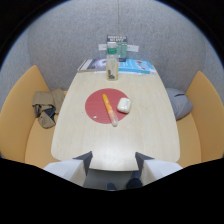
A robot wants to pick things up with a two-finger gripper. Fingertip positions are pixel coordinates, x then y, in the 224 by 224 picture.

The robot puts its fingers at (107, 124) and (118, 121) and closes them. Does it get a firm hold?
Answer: No

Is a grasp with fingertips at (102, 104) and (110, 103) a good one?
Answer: Yes

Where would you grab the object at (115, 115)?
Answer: [[103, 110], [114, 108]]

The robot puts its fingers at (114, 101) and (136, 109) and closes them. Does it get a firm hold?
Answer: Yes

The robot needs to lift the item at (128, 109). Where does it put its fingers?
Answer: [[115, 104], [133, 109]]

